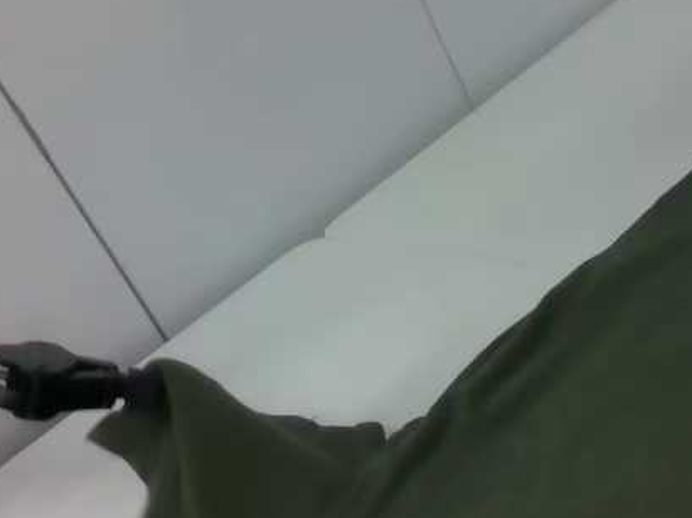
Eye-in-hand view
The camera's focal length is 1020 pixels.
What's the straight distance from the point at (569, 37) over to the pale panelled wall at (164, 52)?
approximately 438 mm
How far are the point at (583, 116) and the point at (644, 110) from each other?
approximately 63 mm
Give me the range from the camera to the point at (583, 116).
approximately 843 mm
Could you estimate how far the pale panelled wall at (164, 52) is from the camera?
approximately 852 mm
